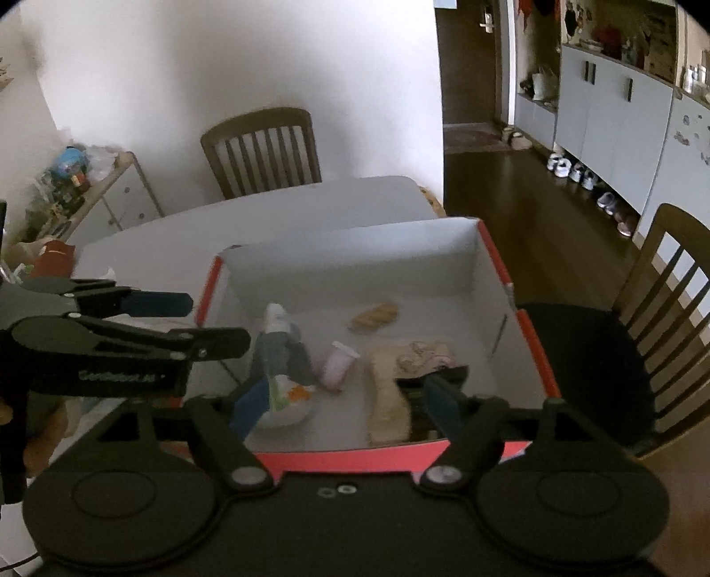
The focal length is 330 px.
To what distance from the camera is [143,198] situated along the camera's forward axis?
1.178 metres

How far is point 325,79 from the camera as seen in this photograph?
1.013 meters

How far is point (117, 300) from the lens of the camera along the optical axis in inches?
7.07

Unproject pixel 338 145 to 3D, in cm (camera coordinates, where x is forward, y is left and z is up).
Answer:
(122.2, 4.0, 63.1)

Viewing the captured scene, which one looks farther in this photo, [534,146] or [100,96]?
[534,146]

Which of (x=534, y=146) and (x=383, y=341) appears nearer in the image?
(x=383, y=341)

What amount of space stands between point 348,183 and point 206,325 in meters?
0.428

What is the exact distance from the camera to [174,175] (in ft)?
4.002

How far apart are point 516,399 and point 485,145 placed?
8.751 feet

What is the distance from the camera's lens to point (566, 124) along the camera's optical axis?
67.02 inches

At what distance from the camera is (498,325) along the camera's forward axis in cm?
28.0

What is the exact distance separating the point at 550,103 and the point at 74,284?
2.920 metres

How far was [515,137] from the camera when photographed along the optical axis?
2207mm

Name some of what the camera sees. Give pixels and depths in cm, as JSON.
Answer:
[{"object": "small pink capped bottle", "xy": [335, 363], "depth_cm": 31.6}]

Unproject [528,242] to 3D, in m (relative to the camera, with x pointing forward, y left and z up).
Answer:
(1.542, -0.953, 0.316)

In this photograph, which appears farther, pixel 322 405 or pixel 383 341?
pixel 383 341

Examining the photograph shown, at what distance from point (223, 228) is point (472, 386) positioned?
19.53 inches

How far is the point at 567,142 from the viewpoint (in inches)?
69.97
